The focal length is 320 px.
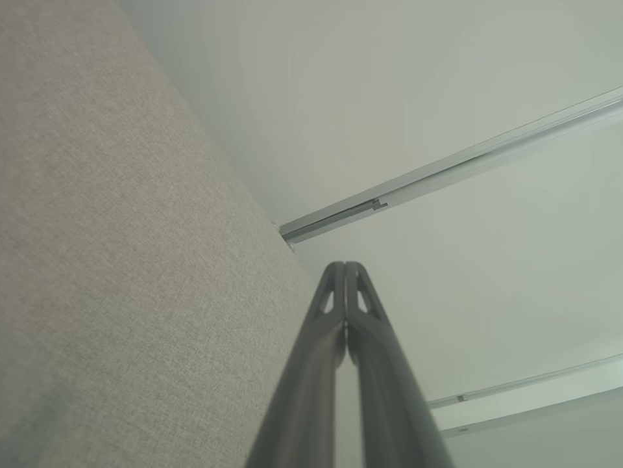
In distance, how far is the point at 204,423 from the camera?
21.9 centimetres

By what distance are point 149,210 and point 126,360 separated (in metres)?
0.105

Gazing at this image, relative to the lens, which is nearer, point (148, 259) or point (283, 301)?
point (148, 259)

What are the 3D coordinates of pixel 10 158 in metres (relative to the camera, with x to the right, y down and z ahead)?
(-0.153, -0.039, 0.174)

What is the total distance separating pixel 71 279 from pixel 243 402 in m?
0.149

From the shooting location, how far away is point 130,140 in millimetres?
257

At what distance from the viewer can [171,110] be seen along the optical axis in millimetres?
328

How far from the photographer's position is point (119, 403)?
7.01 inches

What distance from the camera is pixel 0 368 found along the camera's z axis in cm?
14.3

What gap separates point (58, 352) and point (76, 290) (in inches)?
1.24

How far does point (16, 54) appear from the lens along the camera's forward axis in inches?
7.79

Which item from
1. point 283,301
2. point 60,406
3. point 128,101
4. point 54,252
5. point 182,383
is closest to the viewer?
point 60,406

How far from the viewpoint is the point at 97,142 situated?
0.751 feet

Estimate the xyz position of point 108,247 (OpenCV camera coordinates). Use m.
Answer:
(-0.121, 0.008, 0.206)

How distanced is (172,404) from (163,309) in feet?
0.189

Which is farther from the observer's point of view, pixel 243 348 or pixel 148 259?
pixel 243 348

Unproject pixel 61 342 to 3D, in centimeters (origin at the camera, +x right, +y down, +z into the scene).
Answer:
(-12.0, 5.2, 16.6)

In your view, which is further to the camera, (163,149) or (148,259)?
(163,149)

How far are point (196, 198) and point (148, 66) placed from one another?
142mm

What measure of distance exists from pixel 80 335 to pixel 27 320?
0.024 meters

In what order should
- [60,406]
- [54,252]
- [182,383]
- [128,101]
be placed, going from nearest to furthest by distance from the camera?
[60,406]
[54,252]
[182,383]
[128,101]

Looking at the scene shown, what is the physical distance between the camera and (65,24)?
0.794 feet

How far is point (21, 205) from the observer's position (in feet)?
0.564
